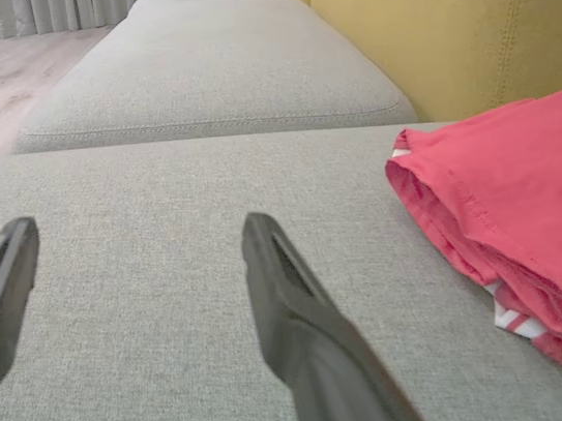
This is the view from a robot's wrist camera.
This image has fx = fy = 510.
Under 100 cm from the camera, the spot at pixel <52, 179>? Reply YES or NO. YES
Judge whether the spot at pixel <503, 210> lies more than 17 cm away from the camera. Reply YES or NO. YES
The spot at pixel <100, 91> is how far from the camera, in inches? approximately 27.2 in
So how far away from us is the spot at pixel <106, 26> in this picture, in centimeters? approximately 336.7 cm
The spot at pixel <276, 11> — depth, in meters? approximately 1.158 m
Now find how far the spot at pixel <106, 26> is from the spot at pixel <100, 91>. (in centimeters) approximately 305.5 cm
